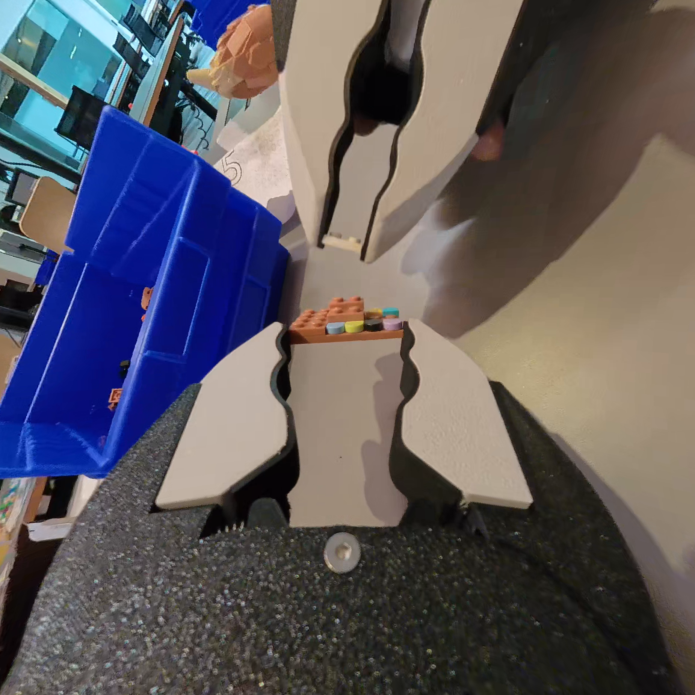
Seen from the camera, the brown brick plate at pixel (346, 329) lies at a depth of 5.0 in.
From the lens, the cream brick at pixel (342, 241) is about 4.7 in away.
In this image, the depth of the surface at (562, 32) is roughly 6.9 in.
In the real scene, the brown brick plate at pixel (346, 329) and the cream brick at pixel (342, 241) are separated by 1.4 in, point to point.
The z-distance from the camera to the surface at (654, 349) is 4.6 in.
The distance between the lens and the surface at (115, 493) is 2.5 in.
Between the surface at (464, 296) and the surface at (95, 306), the one closer to the camera is the surface at (464, 296).
Along the camera's viewing axis, the surface at (19, 472) is 5.5 in out.
